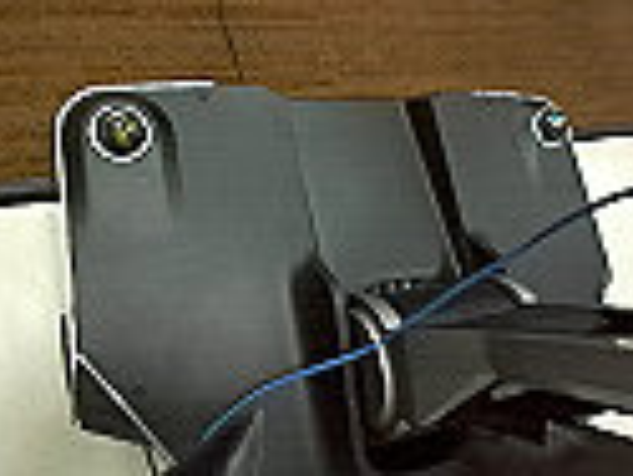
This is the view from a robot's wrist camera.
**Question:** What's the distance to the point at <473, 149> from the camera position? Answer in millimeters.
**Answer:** 576 millimeters.

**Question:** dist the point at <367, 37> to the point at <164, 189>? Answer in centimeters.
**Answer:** 65.2 centimeters.

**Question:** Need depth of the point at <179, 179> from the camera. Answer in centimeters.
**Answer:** 43.8 centimeters.

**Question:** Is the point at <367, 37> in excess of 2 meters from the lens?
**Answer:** No.

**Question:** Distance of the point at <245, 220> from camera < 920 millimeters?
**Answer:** Yes.

